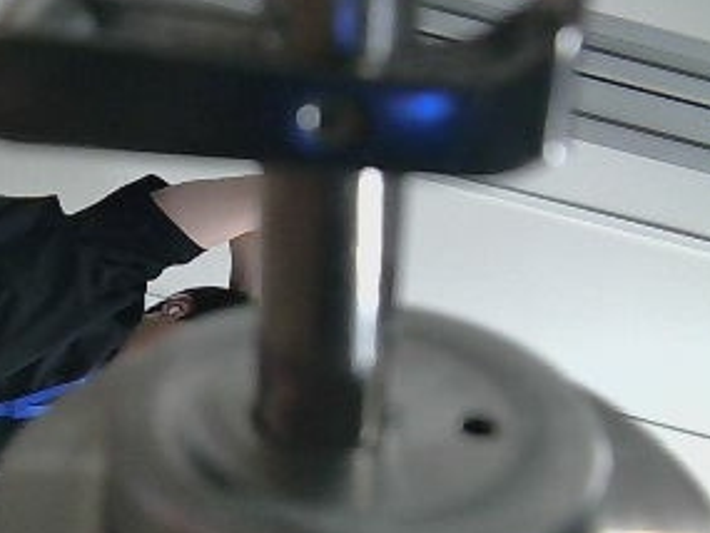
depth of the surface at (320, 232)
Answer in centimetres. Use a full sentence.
Seen from the camera, the surface at (320, 232) lies at a depth of 12.8 cm.
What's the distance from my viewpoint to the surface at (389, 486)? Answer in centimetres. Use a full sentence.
The distance from the camera to the surface at (389, 486) is 12.8 cm.
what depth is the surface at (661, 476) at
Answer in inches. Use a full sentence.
Along the camera's viewing axis, the surface at (661, 476) is 5.9 in out.
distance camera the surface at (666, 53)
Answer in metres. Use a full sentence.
The estimated depth of the surface at (666, 53) from the camera is 0.587 m.
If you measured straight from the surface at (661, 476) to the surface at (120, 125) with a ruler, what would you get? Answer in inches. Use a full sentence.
The vector from the surface at (661, 476) to the surface at (120, 125) has a length of 3.1 in.
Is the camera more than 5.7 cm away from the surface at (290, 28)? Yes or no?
Yes
